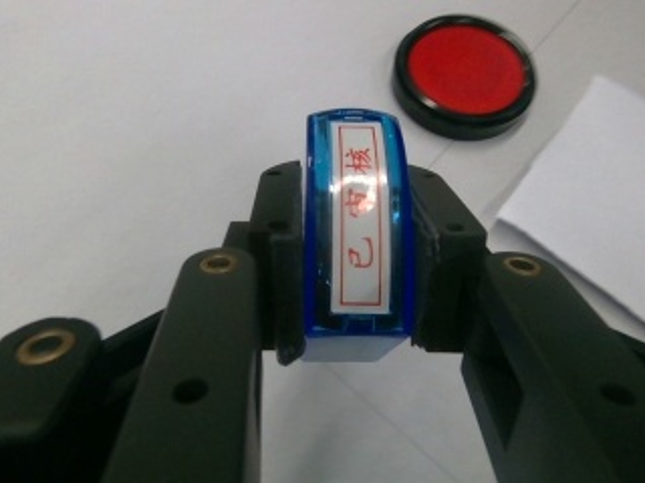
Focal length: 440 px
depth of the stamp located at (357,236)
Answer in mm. about 97 mm
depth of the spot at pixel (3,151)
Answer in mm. about 197 mm
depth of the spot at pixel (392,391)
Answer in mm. about 161 mm
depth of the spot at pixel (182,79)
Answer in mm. about 216 mm
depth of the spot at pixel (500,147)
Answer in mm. about 206 mm
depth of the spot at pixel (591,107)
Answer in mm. about 216 mm
